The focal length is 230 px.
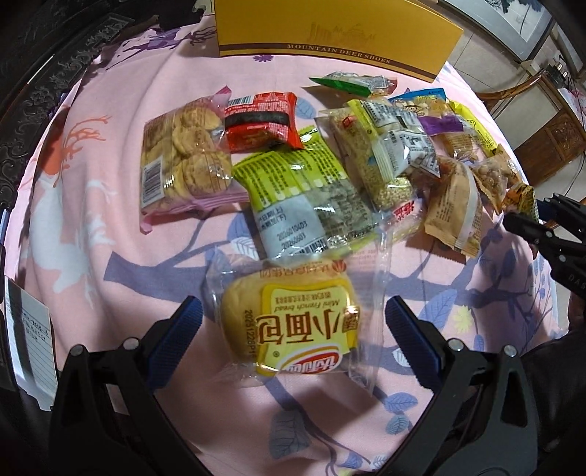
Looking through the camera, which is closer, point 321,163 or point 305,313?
point 305,313

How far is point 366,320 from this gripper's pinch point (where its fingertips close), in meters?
0.053

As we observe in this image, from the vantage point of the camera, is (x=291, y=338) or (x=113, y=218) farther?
(x=113, y=218)

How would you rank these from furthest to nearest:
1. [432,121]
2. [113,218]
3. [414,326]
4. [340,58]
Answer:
[340,58] → [432,121] → [113,218] → [414,326]

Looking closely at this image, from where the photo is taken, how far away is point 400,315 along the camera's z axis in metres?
0.091

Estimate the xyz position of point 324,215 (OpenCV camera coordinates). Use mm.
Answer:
(20, -11, 137)

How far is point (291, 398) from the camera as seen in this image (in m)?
0.112

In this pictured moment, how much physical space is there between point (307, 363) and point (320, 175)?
115 millimetres

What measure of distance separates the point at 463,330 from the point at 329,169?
17.2 cm

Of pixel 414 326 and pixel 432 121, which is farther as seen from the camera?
pixel 432 121

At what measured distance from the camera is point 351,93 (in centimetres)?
17.7

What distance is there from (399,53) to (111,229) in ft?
1.255

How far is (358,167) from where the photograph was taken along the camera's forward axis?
0.162 m

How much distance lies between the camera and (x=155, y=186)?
0.123 meters

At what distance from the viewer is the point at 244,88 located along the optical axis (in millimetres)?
197

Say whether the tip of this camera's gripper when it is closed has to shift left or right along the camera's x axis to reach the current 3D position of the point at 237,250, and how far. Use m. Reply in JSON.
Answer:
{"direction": "left", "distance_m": 0.035}

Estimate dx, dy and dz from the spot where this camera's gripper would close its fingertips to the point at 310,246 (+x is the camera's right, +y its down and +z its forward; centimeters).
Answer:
(1.1, -2.7, 0.4)

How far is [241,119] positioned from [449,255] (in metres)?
0.197

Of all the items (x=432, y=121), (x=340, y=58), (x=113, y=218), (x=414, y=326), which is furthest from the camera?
(x=340, y=58)

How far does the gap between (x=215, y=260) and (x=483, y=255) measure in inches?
9.22

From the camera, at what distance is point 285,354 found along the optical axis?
3.39 inches

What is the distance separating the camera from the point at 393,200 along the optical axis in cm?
14.7

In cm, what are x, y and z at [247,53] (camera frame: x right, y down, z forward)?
(-5.9, -23.5, 22.1)

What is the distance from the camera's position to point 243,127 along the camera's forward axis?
0.149m

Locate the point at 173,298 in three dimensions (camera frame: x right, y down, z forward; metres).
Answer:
(-0.077, 0.042, 0.127)

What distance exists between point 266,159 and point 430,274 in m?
0.149

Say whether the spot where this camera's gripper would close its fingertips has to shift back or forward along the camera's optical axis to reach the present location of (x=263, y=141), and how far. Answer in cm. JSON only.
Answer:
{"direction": "forward", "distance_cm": 2.9}
